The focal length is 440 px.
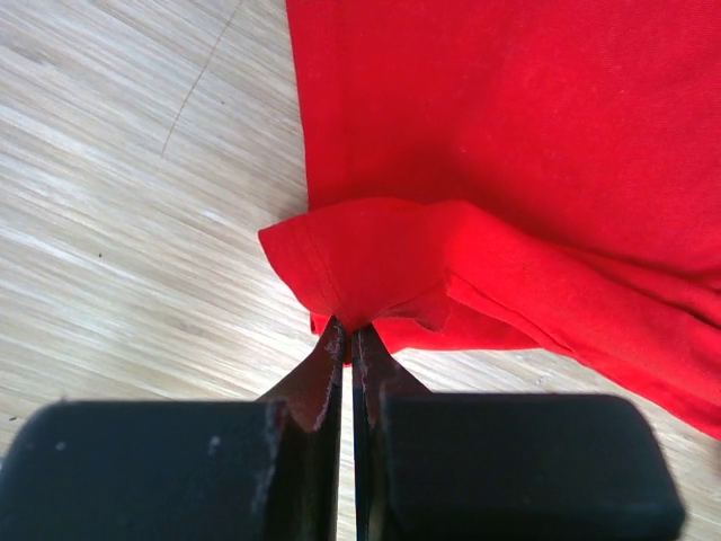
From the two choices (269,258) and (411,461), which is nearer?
(411,461)

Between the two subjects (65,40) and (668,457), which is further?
(668,457)

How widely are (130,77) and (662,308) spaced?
0.256 metres

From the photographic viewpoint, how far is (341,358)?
0.107m

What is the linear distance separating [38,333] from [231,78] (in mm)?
163

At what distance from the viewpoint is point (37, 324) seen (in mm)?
216

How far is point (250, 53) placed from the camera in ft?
0.517

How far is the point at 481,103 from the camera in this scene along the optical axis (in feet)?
0.555

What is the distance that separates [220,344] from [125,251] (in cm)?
6.4

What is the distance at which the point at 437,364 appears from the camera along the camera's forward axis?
23.7cm

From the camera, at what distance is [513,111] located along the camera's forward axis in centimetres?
17.1

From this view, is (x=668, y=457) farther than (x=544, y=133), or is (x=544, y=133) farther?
(x=668, y=457)

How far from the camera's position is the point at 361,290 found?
156 millimetres

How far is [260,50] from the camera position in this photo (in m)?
0.157

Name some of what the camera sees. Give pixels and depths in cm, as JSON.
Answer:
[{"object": "red t-shirt", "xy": [507, 135], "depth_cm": 17.6}]

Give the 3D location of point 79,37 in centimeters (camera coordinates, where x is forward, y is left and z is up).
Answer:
(15.3, 9.9, 8.2)

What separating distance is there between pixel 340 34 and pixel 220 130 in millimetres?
58

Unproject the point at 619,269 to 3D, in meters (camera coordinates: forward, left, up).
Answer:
(0.206, -0.121, 0.001)
